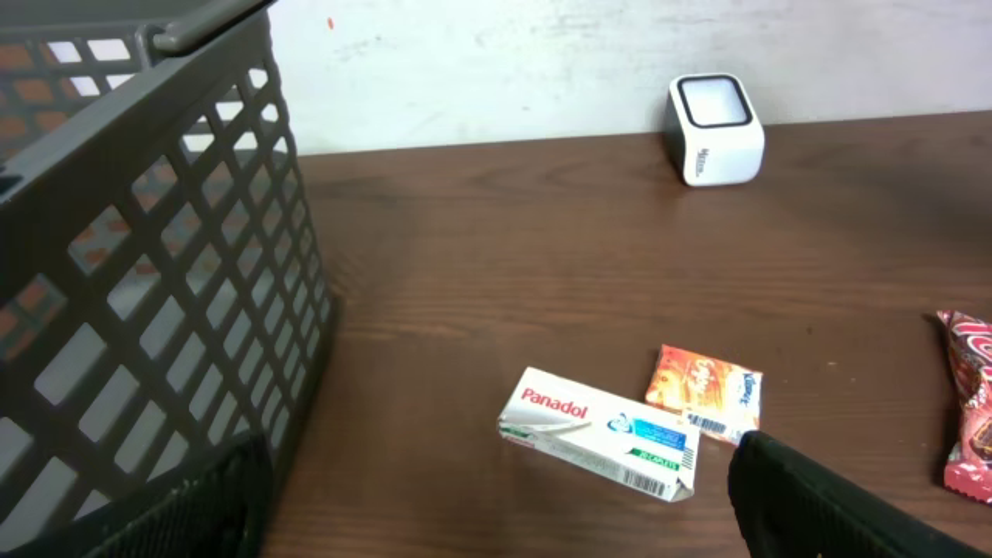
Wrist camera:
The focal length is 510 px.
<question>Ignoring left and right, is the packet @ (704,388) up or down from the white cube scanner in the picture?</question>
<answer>down</answer>
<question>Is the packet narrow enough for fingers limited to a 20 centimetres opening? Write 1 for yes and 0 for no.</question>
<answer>1</answer>
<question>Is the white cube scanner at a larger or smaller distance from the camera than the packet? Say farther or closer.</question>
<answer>farther</answer>
